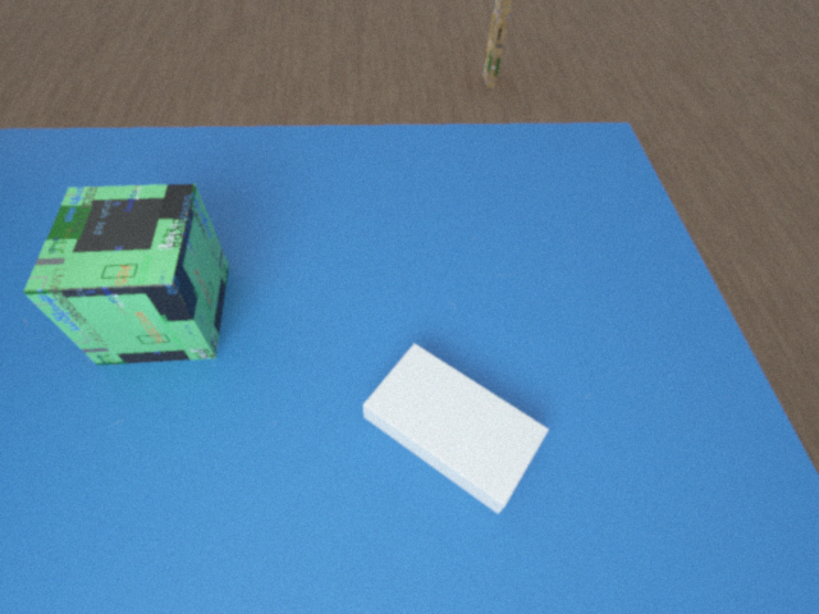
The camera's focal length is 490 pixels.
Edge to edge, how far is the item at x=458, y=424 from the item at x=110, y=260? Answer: Approx. 0.124 m.
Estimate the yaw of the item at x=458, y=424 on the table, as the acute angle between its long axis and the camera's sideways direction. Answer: Approx. 36°.
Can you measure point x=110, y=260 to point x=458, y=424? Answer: Approx. 0.247 m.
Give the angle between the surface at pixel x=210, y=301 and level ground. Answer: Approx. 90°.
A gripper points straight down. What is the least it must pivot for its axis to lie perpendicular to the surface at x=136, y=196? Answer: Approx. 0°.
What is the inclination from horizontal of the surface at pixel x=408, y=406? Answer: Approx. 0°.
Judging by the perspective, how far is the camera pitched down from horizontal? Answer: Approx. 55°.
